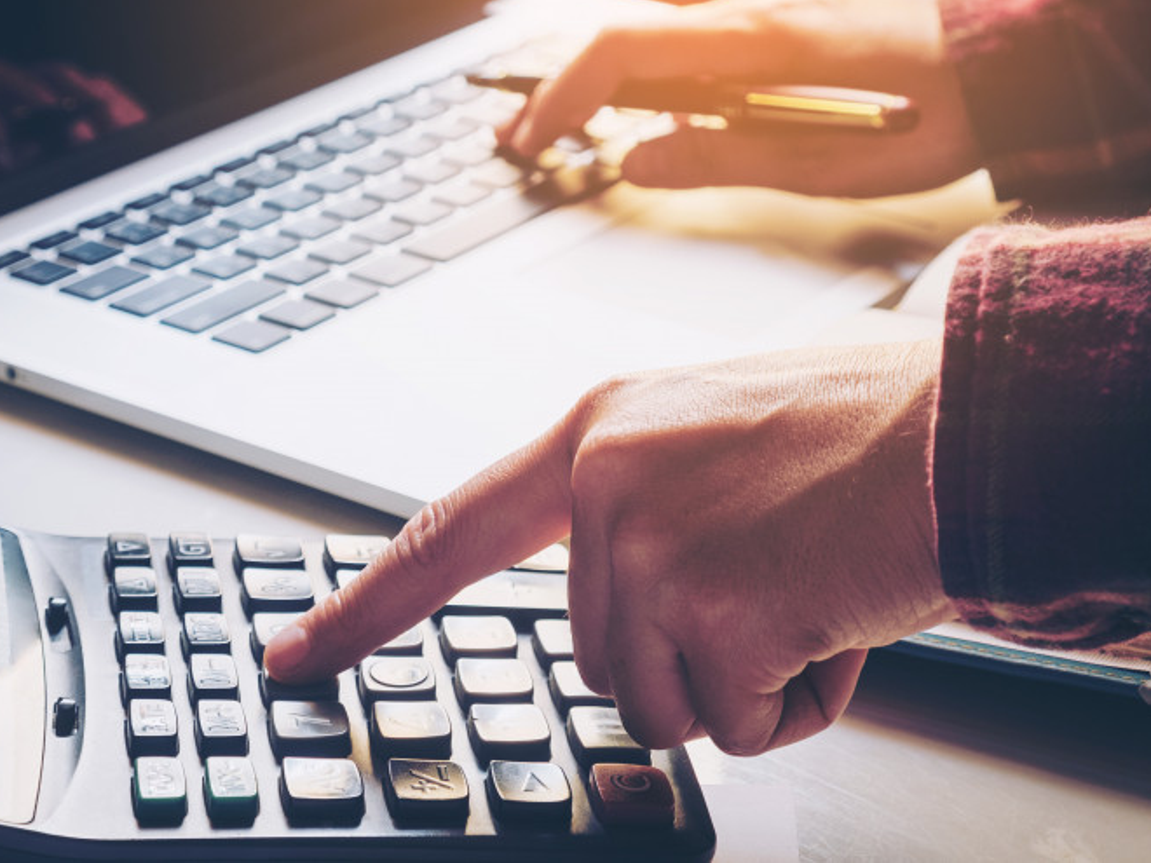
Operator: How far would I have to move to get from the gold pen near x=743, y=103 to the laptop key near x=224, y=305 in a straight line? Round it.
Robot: 19 cm
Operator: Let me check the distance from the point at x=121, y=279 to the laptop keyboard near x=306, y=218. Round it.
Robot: 7 cm
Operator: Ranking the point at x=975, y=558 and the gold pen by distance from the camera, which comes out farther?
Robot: the gold pen
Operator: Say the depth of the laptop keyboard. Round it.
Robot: 74 cm
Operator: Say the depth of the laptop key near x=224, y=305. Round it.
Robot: 69 cm
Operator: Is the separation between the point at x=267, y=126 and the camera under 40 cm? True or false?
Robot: false
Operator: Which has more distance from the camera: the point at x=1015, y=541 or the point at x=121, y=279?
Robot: the point at x=121, y=279
